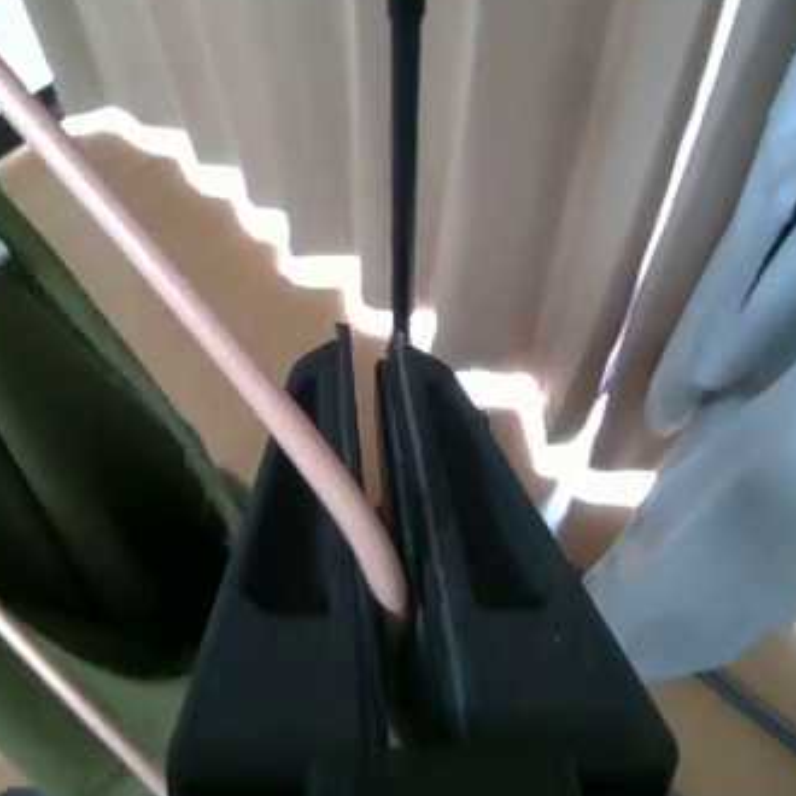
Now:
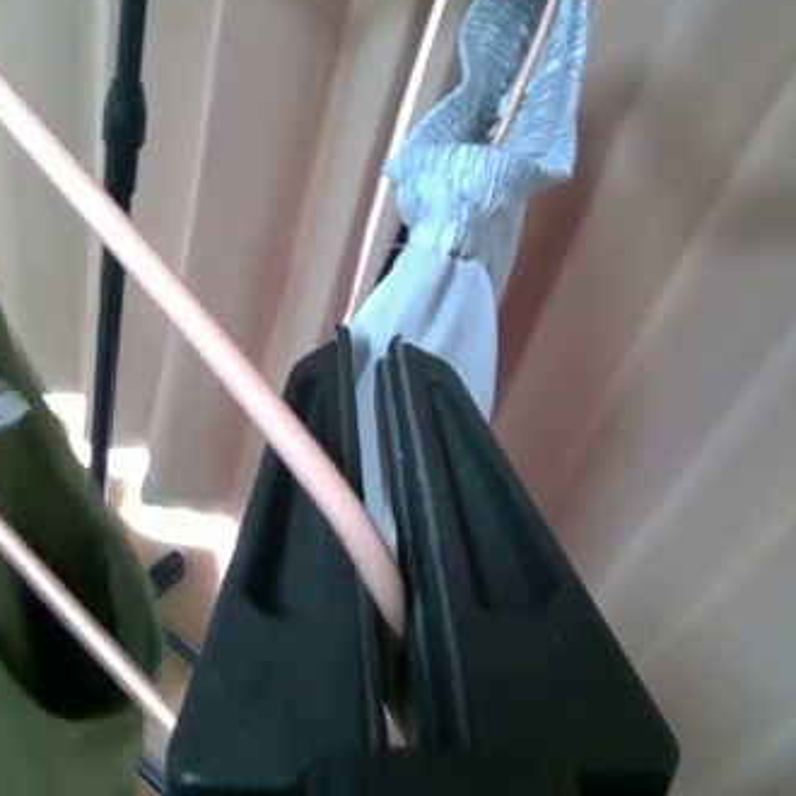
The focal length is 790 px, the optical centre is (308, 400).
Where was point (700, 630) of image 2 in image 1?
out of view
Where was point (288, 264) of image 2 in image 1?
[604, 77]
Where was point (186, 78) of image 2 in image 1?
out of view
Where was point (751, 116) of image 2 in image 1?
out of view
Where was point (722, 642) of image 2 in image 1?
out of view
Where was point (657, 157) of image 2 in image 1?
out of view
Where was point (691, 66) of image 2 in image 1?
out of view
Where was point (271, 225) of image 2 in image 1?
[582, 30]
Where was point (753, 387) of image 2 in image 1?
out of view
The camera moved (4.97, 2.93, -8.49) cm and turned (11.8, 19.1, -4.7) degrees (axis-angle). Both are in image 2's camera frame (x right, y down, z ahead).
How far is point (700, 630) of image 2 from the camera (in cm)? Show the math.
Match in image 1: out of view, so can't triangulate
Estimated depth ~ 78.9 cm
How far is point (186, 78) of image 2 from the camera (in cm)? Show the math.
Match in image 1: out of view, so can't triangulate
Estimated depth ~ 70.7 cm
